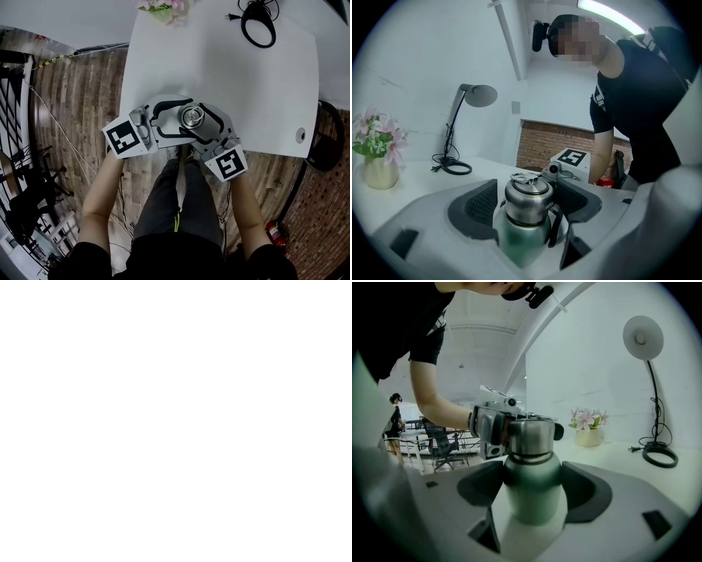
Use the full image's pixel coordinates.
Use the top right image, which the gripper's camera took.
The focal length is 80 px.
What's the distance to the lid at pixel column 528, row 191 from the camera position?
6.6 cm.
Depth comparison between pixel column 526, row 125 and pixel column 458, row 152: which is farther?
Pixel column 526, row 125.
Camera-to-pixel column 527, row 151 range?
157.7 cm.
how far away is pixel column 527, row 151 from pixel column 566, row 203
152.5 cm.
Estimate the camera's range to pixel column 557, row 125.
156.2 cm.
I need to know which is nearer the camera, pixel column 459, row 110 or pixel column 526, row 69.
Pixel column 459, row 110.
